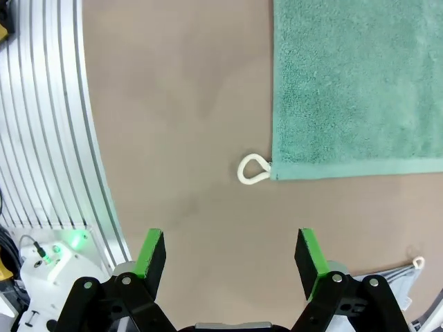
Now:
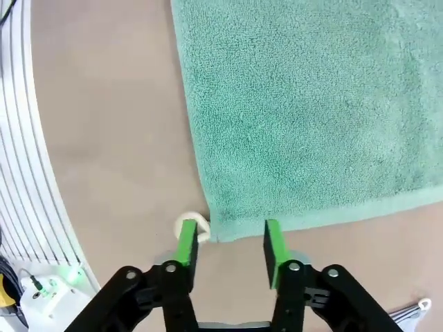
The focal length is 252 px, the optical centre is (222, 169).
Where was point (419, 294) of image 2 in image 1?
[412, 255]
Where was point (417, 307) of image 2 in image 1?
[412, 266]
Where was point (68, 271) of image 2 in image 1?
[73, 235]
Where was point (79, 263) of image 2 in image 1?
[86, 226]
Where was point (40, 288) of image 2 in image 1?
[43, 255]
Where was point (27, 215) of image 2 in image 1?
[33, 178]
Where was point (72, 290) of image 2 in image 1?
[76, 256]
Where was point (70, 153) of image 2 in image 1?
[115, 96]
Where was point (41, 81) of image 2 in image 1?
[90, 28]
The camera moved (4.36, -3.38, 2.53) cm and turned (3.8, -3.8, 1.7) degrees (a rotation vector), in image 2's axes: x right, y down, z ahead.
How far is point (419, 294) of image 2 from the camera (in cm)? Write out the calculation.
Same point in image 1: (412, 255)
Lens distortion: too large to triangulate
Depth by eye ≈ 23.7 cm
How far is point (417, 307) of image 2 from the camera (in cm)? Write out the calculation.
Same point in image 1: (412, 266)
Lens distortion: too large to triangulate
Depth by eye ≈ 23.6 cm
